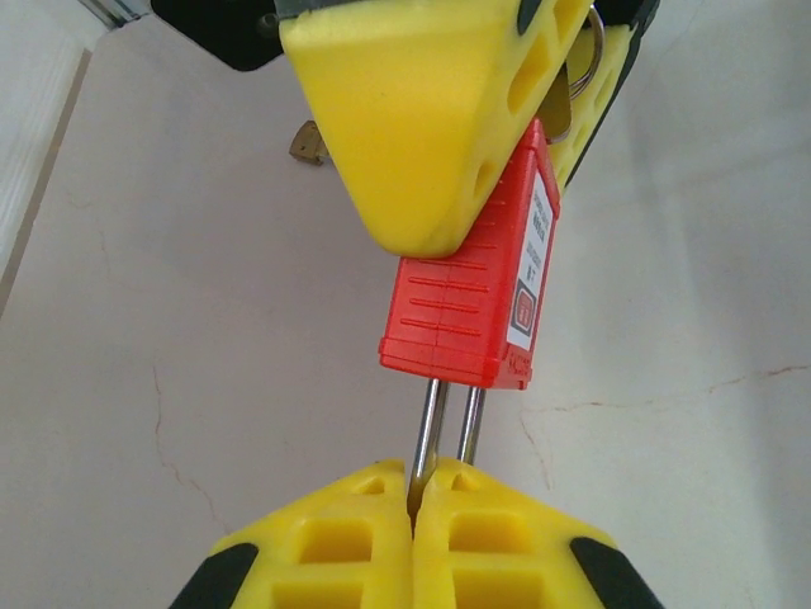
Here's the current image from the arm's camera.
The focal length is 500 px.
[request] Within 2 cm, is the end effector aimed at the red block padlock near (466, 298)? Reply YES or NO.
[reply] NO
